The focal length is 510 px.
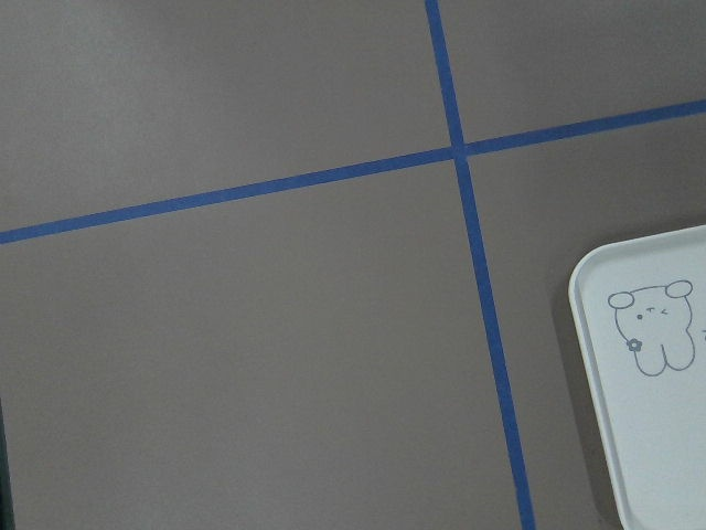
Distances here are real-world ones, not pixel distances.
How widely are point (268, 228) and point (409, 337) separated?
5.47 inches

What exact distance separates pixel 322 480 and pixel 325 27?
0.354 meters

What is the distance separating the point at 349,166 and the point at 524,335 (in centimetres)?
18.5

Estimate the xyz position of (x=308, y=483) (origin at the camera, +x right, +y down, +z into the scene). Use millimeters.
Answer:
(-34, 163, 389)

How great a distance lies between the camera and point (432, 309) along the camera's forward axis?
388 millimetres

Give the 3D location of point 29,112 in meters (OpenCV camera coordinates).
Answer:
(-0.274, -0.132, 0.431)

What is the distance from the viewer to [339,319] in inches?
15.54

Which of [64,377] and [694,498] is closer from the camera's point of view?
[694,498]

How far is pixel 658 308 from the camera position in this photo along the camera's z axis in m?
0.371

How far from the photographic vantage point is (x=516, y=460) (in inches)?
14.77

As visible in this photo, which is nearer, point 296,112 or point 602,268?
point 602,268

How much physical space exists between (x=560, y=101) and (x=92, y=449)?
1.493 feet

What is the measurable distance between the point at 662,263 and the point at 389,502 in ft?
0.874

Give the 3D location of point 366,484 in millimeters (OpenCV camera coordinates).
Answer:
(10, 162, 385)

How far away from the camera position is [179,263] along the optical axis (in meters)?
0.410

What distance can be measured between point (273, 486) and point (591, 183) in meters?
0.331

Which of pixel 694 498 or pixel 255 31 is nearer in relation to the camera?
pixel 694 498

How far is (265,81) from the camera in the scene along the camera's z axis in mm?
413

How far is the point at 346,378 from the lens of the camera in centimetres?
39.1

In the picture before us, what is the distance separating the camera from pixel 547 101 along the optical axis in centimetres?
39.0

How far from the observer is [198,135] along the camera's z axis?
0.415 metres
